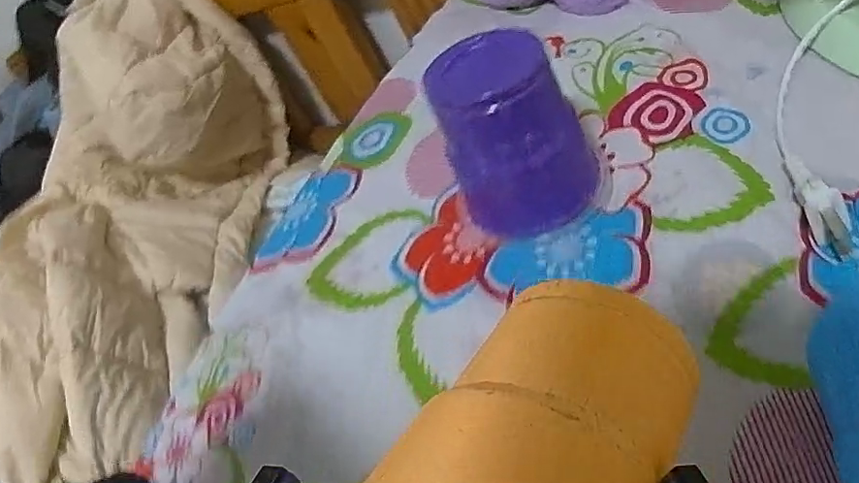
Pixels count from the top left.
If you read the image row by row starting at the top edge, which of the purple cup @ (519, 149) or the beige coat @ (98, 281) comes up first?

the purple cup

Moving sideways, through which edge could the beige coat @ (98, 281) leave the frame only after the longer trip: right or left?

right

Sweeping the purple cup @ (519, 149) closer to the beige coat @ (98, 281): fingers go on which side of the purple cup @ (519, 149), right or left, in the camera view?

right

